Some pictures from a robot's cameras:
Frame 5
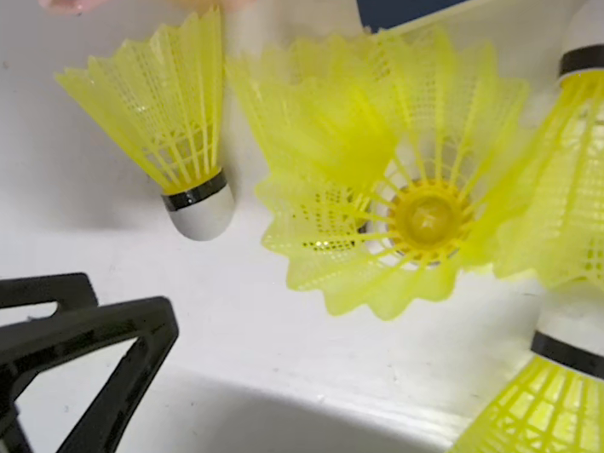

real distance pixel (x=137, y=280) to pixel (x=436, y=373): 0.14 metres
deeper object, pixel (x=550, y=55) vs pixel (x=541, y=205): Pixel (x=550, y=55)
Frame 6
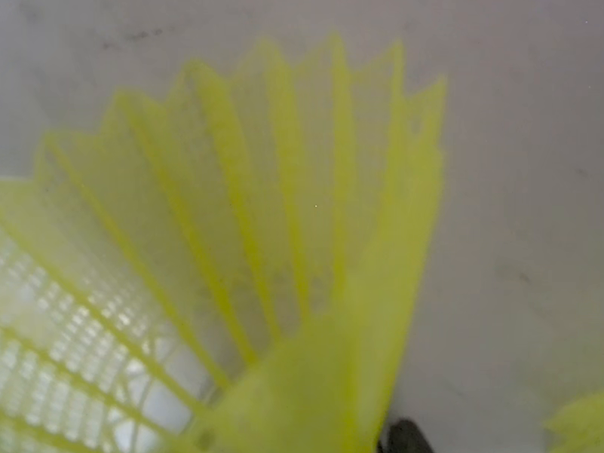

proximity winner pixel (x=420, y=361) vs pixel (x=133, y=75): Pixel (x=133, y=75)
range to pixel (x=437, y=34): 0.08 metres
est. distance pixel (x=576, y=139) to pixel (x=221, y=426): 0.07 metres
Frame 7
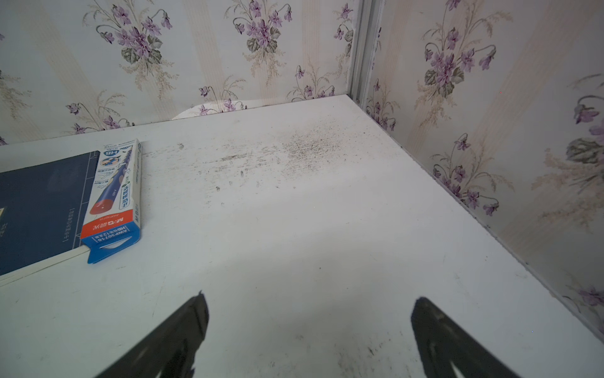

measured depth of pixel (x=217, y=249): 0.23 metres
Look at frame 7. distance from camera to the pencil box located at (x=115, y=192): 0.27 metres
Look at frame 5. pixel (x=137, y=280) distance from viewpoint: 0.26 metres
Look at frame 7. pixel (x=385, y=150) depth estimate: 0.36 metres
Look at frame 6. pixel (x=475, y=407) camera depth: 0.10 metres
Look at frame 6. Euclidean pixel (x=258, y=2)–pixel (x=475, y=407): 0.08 metres
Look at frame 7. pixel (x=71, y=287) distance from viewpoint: 0.20 metres
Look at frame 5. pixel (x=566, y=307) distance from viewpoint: 0.17 metres
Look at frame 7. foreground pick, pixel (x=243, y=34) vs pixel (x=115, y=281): Pixel (x=115, y=281)
